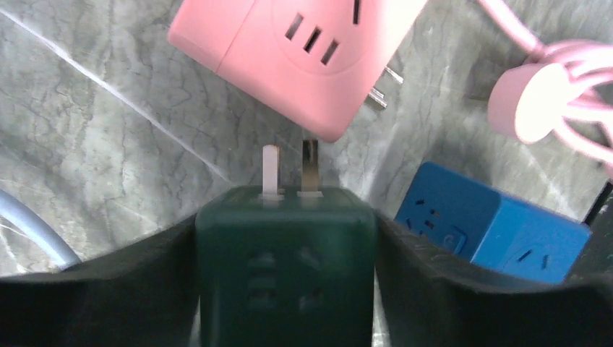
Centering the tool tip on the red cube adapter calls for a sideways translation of 0.005 m right.
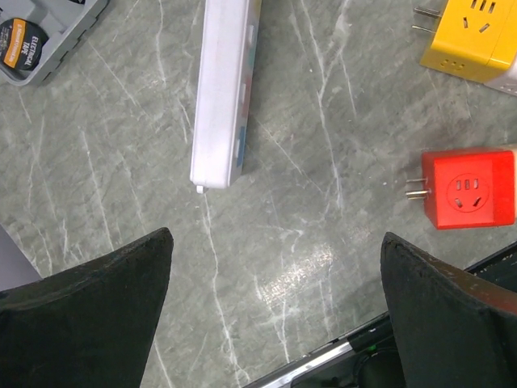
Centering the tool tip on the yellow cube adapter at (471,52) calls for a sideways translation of 0.136 m right.
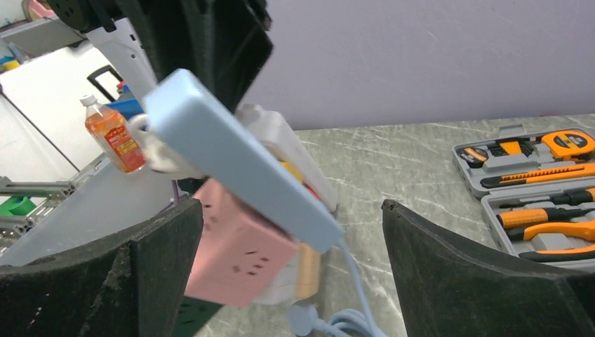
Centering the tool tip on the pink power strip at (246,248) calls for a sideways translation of 0.028 m left.
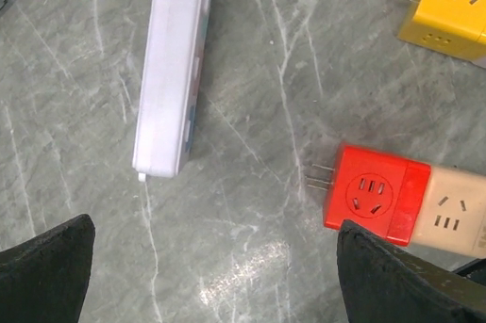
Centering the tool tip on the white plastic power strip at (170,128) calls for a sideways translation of 0.034 m left.
